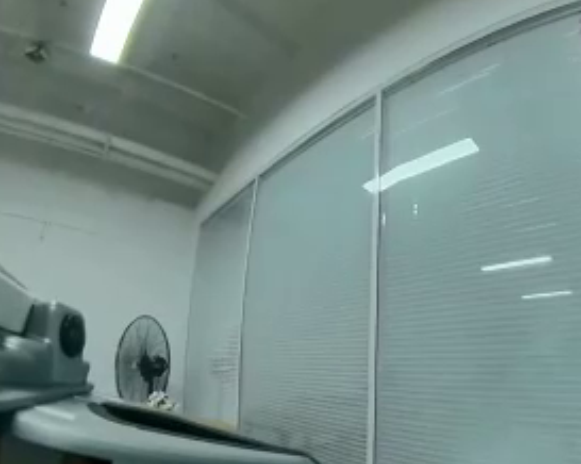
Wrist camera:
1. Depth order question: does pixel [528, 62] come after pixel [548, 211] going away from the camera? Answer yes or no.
Yes
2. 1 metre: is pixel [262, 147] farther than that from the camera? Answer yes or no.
Yes
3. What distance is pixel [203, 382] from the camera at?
2.27 metres
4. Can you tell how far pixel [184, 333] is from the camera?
2.82 metres
